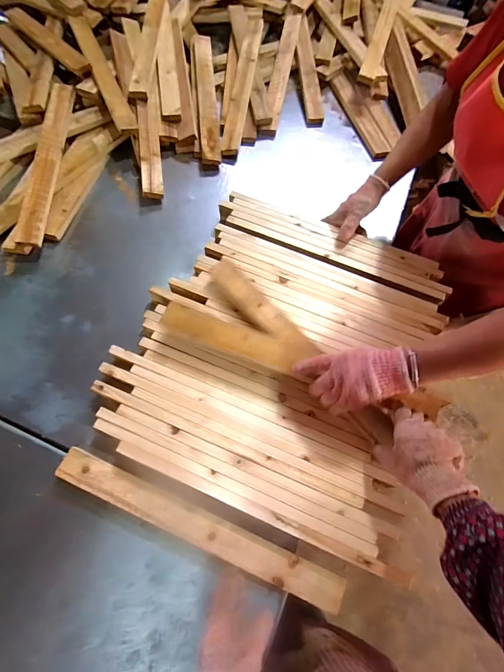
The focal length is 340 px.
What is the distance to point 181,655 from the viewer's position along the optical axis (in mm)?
484

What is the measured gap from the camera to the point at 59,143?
31.31 inches

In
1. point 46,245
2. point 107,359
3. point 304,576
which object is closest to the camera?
point 304,576

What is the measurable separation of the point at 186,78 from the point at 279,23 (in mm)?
429

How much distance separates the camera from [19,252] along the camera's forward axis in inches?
29.09

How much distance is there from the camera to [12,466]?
1.853 feet

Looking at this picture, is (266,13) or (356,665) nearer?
(356,665)

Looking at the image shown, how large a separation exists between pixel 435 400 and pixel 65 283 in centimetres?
74.4

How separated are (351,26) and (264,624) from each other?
146.7 cm

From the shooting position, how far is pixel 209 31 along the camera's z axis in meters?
1.160

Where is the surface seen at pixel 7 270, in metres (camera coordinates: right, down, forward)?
(-0.523, -0.140, 0.724)

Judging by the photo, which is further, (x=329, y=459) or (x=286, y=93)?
(x=286, y=93)

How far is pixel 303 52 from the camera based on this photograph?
0.980 m

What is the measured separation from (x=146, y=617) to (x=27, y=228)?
2.462ft

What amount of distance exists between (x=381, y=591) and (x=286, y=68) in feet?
5.221

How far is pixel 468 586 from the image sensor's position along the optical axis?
1.171 feet

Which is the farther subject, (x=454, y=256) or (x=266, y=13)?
(x=266, y=13)

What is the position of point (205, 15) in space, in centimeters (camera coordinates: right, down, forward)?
(-14.0, -96.6, 102.1)

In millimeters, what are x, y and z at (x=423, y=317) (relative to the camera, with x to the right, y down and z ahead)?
(335, -36, 660)

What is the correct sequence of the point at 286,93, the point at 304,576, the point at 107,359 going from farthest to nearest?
the point at 286,93 → the point at 107,359 → the point at 304,576

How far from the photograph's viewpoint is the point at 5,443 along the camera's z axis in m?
0.577

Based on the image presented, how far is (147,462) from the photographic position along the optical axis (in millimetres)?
544

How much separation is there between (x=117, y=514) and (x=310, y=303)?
0.509 m
